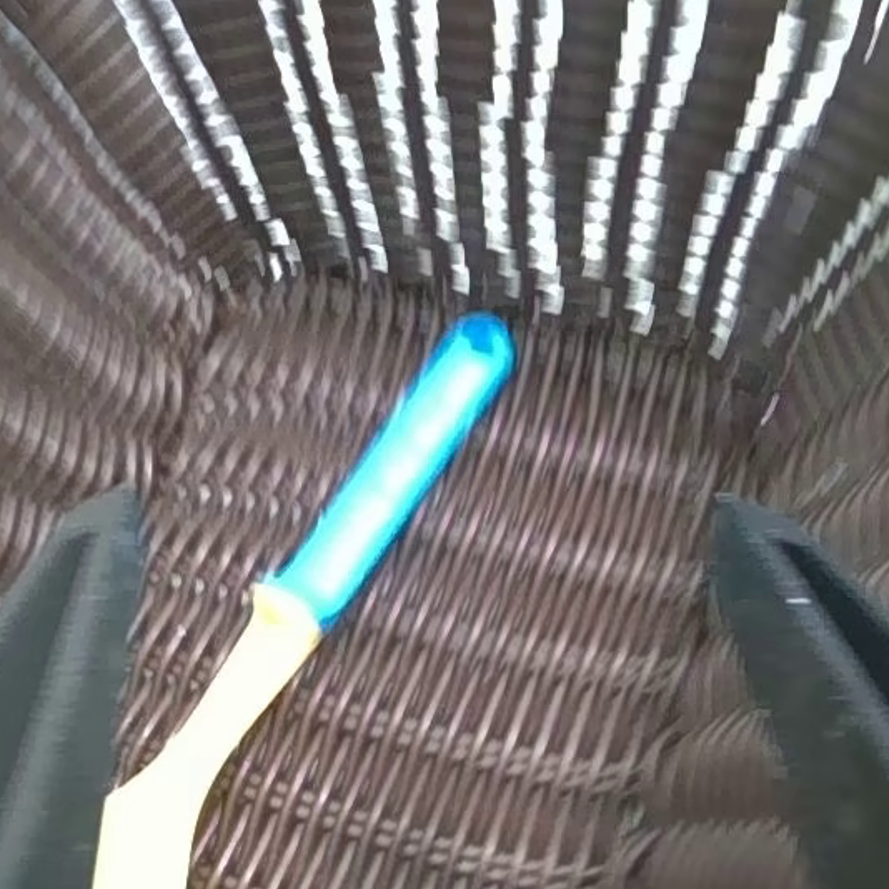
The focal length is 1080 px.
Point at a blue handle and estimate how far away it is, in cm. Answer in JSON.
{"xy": [425, 430], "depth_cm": 24.4}
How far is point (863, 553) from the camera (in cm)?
17.2
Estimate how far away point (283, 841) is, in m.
0.236
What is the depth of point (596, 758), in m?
0.228
